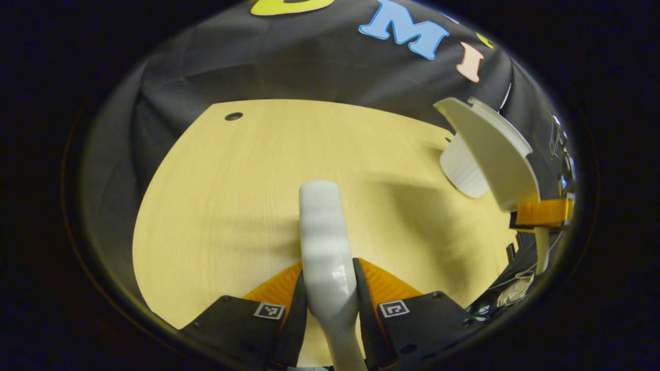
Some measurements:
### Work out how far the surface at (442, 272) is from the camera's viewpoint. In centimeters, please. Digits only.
23.3

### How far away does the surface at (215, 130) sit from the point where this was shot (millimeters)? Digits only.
369

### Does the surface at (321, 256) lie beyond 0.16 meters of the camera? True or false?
false

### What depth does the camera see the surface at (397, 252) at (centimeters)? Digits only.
25.3

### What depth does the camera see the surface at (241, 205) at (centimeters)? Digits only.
25.4

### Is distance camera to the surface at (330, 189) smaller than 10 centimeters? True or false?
false

